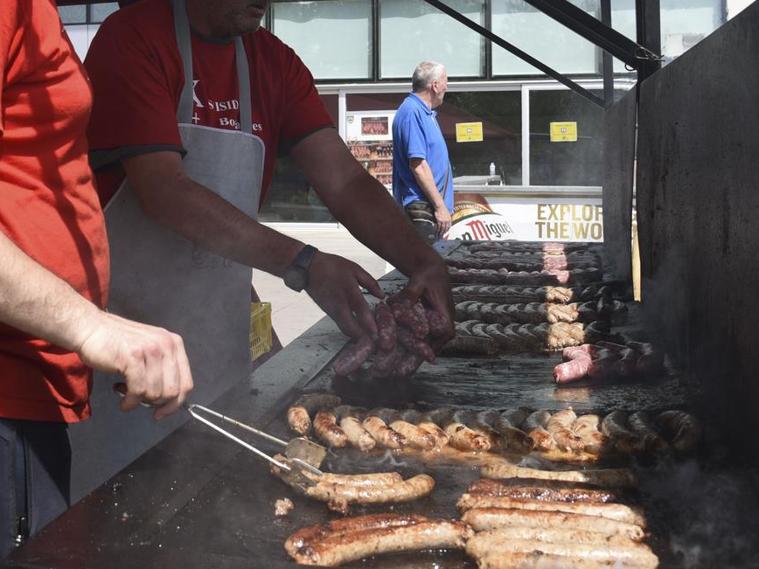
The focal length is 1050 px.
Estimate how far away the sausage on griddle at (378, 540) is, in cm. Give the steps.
Edge pixels: (286, 550), (467, 525)
True size ~ 29.1 cm
Apparent size = sqrt((467 - 286)**2 + (550 - 525)**2) = 183 px
Distance = focal length * true size / apparent size = 1050 * 29.1 / 183 = 167.0 cm
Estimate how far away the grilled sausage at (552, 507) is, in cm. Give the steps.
Edge pixels: (459, 500), (643, 516)
True size ~ 31.5 cm
Apparent size = sqrt((643 - 459)**2 + (516 - 500)**2) = 185 px
Distance = focal length * true size / apparent size = 1050 * 31.5 / 185 = 178.8 cm
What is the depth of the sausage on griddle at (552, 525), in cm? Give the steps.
Edge pixels: (461, 519), (643, 530)
True size ~ 29.7 cm
Apparent size = sqrt((643 - 461)**2 + (530 - 519)**2) = 182 px
Distance = focal length * true size / apparent size = 1050 * 29.7 / 182 = 171.3 cm
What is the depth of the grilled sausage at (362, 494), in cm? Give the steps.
Edge pixels: (304, 489), (433, 488)
True size ~ 23.8 cm
Apparent size = sqrt((433 - 304)**2 + (489 - 488)**2) = 129 px
Distance = focal length * true size / apparent size = 1050 * 23.8 / 129 = 193.7 cm
